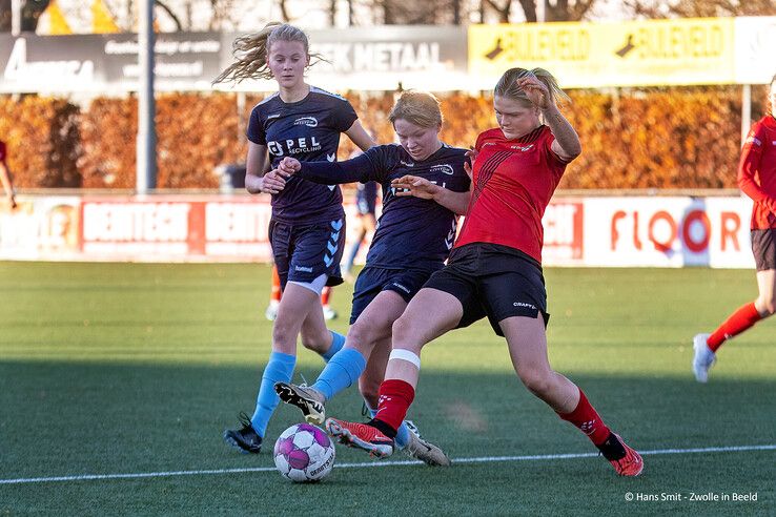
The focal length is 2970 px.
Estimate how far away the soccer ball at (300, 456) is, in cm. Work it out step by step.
Edge pixels: (273, 452), (335, 452)
Actual size ≈ 26.2 cm
Size in pixels = 335 − 273 = 62 px
Distance from the camera = focal length × actual size ÷ size in pixels = 2970 × 26.2 ÷ 62 = 1255.1 cm
